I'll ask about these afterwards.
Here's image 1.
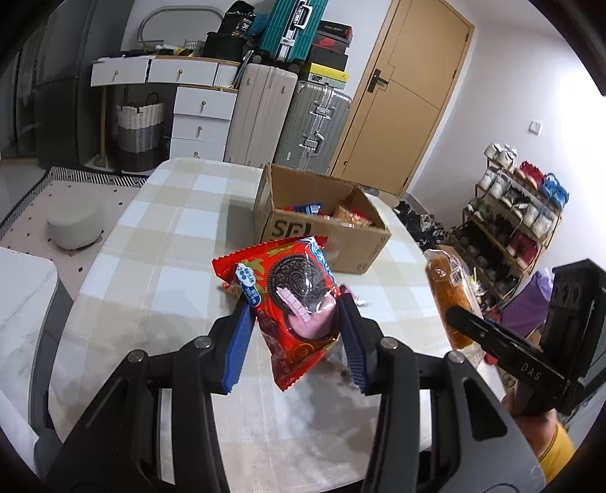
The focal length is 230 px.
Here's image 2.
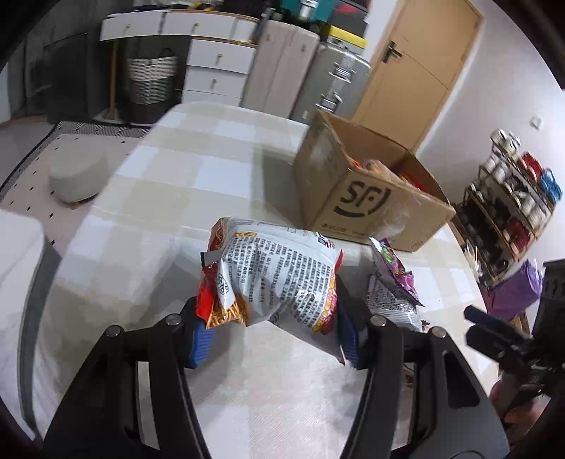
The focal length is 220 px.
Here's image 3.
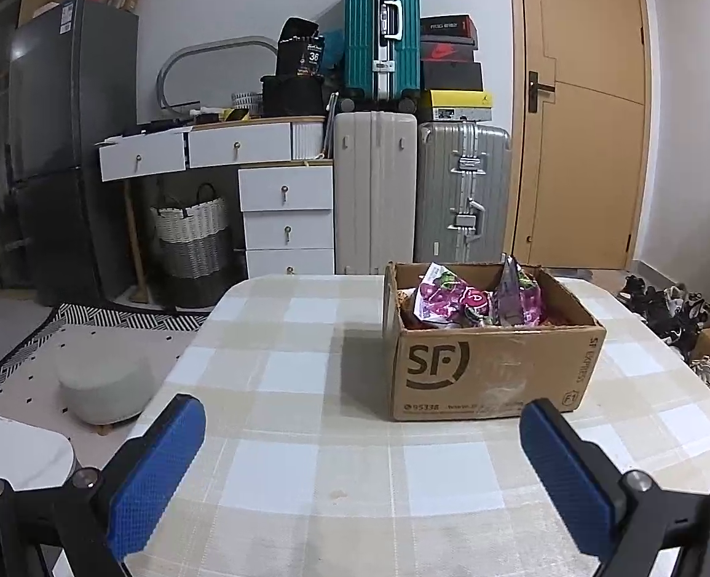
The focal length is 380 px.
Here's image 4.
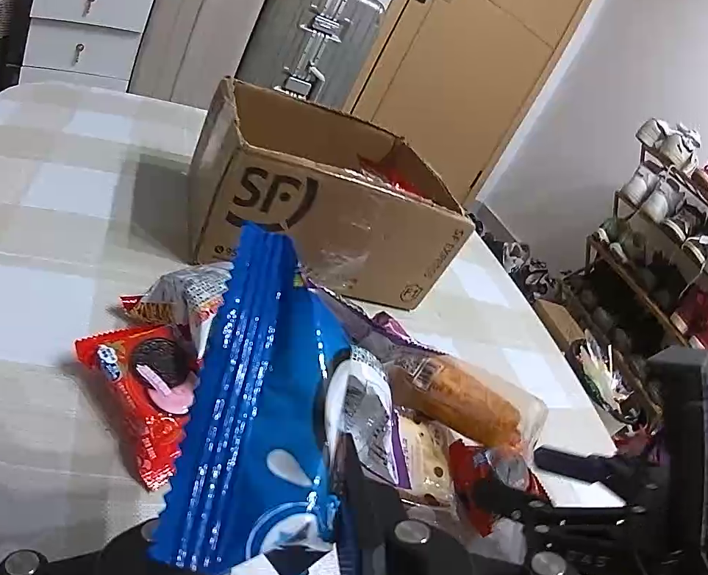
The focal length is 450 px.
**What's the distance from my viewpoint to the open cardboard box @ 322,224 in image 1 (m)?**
0.336 meters.

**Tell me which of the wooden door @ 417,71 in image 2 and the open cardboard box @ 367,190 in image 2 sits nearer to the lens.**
The open cardboard box.

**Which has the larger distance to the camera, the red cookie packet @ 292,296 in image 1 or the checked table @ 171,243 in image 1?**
The checked table.

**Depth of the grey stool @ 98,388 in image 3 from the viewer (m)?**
0.787 meters.

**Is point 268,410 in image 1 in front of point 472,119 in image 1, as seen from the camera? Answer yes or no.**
Yes.

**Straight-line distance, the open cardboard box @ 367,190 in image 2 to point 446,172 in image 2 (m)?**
2.290 meters.

